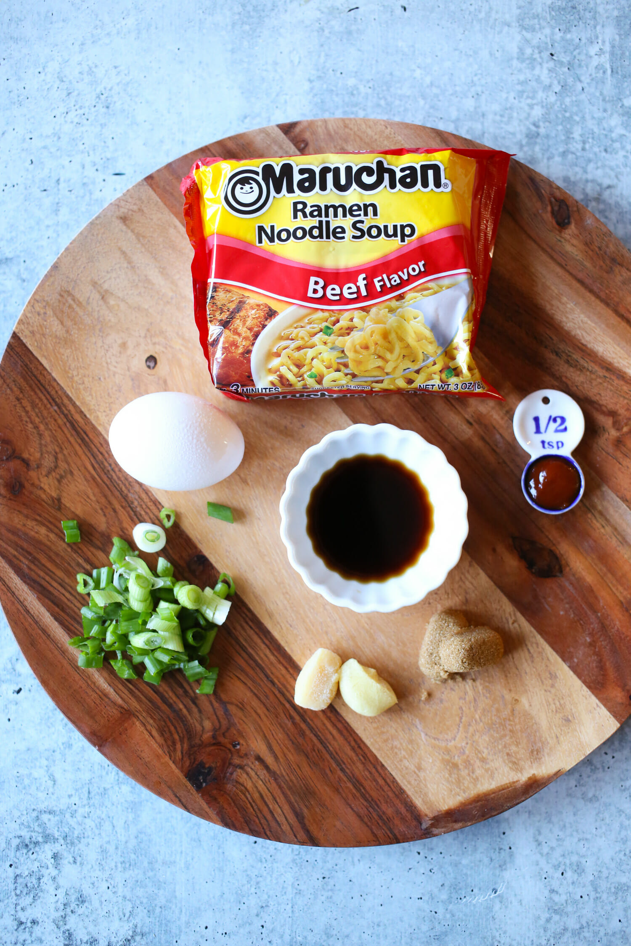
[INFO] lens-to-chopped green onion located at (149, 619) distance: 13.2 in
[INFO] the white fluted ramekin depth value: 13.0 in
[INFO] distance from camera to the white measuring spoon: 13.2 in
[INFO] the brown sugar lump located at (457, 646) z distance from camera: 12.6 in
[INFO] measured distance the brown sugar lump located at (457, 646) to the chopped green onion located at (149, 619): 5.4 in
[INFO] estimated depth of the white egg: 12.2 in
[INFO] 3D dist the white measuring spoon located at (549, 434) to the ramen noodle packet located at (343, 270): 4.6 in
